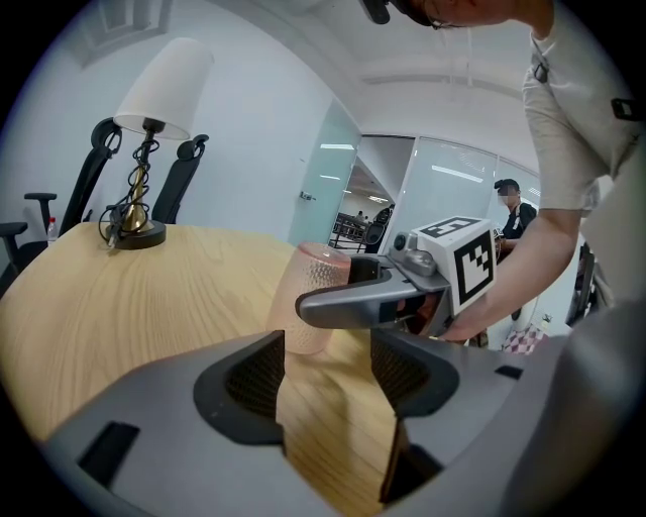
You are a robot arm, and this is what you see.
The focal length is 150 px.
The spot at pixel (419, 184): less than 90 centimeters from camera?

no

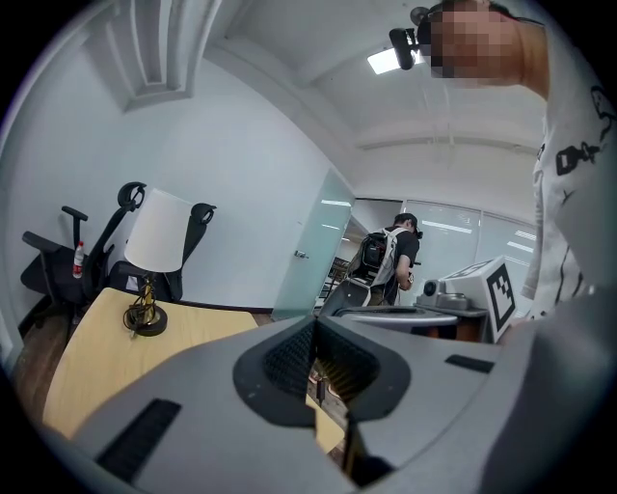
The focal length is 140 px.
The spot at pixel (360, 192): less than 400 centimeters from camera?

yes

